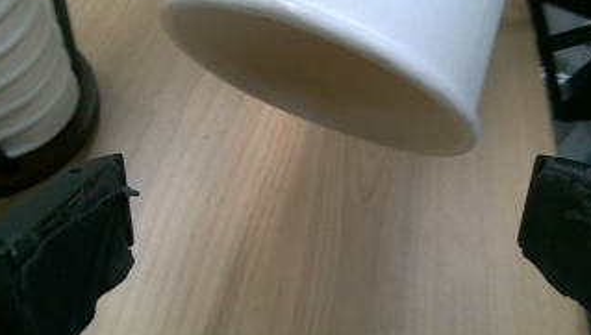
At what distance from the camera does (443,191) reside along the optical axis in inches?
9.36

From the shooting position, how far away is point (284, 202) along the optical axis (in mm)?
213

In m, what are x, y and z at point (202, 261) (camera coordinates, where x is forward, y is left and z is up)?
(0.188, 0.044, -0.044)

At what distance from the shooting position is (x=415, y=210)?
22.7cm

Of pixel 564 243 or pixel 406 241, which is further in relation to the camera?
pixel 406 241

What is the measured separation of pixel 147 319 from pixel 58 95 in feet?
0.36

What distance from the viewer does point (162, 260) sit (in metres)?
0.18

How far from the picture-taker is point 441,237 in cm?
22.1

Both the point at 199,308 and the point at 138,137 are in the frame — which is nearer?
the point at 199,308

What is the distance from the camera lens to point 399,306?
19.6 cm

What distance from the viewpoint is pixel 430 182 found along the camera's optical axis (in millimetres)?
239

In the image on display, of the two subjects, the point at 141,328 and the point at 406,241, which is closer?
the point at 141,328

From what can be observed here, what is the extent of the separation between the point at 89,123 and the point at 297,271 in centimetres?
13.0

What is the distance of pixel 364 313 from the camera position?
19.1 centimetres

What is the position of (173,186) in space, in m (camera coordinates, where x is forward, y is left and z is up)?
(0.204, 0.063, -0.009)

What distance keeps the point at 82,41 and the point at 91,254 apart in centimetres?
21.3

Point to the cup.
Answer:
[336, 32]

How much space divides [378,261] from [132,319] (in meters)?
0.12
